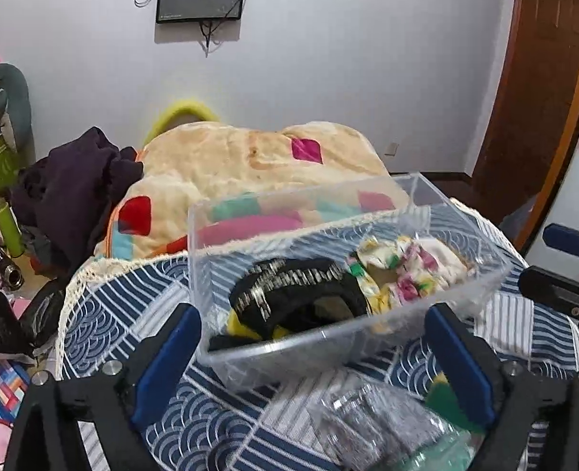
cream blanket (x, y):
column 237, row 165
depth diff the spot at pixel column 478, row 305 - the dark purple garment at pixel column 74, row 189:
-25.6 centimeters
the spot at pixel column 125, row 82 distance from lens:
112.7 centimeters
